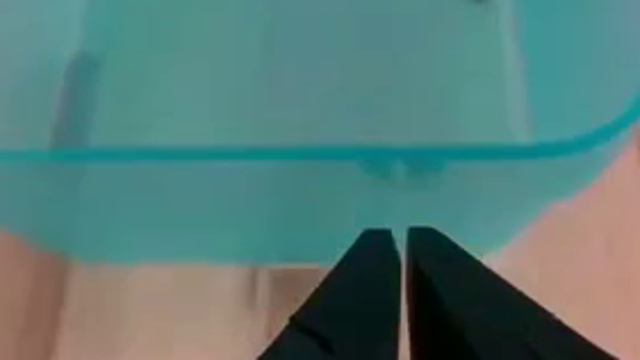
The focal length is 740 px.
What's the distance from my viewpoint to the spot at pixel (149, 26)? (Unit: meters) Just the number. 0.187
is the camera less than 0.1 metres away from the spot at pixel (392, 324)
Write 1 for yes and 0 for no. 1
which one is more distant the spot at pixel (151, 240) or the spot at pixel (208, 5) spot at pixel (208, 5)
